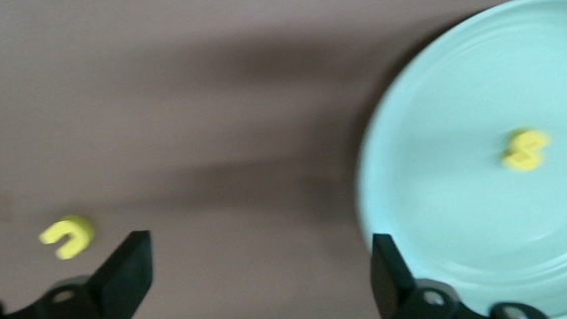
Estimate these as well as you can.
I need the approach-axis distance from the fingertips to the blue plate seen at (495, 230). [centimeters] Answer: 7.6
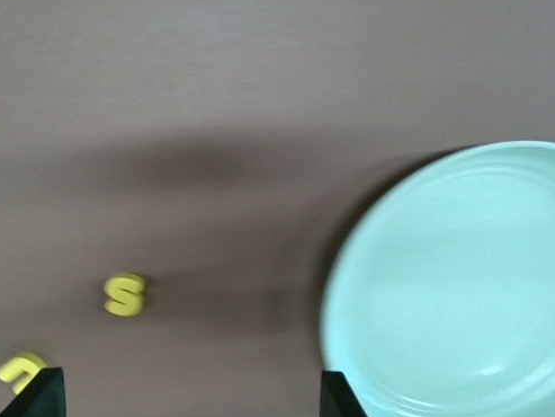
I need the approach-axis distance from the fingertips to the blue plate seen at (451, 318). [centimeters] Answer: 10.6
